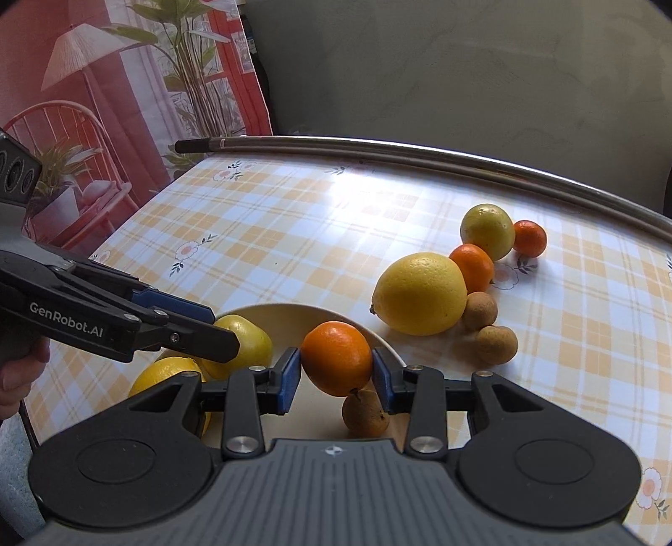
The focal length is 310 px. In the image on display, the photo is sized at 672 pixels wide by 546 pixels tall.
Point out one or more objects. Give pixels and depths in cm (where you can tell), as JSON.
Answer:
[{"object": "round orange tangerine", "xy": [336, 357], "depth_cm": 13.0}, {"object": "worktop", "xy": [294, 234], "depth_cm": 31.4}, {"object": "small brown fruit", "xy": [364, 414], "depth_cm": 15.6}, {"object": "yellow-green round fruit", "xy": [251, 339], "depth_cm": 18.3}, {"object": "cream round bowl", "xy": [336, 312]}]

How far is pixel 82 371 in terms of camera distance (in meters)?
0.232

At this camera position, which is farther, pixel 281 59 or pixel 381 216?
pixel 281 59

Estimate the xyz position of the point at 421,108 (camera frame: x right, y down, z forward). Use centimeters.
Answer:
(38.6, -74.6, 119.9)

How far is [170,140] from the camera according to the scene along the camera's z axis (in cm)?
72.9

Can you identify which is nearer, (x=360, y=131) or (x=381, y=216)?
(x=381, y=216)

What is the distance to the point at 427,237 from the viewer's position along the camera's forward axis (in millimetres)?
281

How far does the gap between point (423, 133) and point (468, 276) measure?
130.0 cm

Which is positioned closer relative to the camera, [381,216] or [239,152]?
[381,216]

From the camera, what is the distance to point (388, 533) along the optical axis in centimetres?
3.4

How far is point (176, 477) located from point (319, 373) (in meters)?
0.092

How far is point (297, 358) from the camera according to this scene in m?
0.132

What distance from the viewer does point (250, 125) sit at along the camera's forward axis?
35.08 inches

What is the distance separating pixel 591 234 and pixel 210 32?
0.985m

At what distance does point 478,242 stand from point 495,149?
121.7 centimetres

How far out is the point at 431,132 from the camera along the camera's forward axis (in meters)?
1.260

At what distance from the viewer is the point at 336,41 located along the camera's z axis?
1.131m

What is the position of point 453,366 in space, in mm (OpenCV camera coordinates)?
(80, 59, 193)
